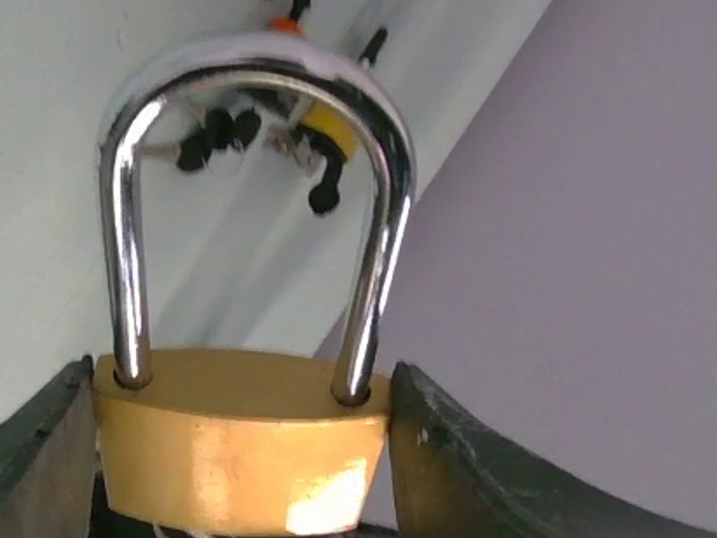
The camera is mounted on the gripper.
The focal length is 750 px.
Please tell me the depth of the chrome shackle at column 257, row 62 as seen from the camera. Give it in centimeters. Approximately 10.7 cm.
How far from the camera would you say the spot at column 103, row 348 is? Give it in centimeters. Approximately 44.1 cm.
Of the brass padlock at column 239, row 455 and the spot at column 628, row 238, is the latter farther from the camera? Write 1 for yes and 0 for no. 1
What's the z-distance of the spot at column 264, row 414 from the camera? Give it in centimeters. Approximately 13.1 cm.
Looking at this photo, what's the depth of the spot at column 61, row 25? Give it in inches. Approximately 11.0 in.
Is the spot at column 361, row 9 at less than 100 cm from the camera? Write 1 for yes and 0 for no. 1
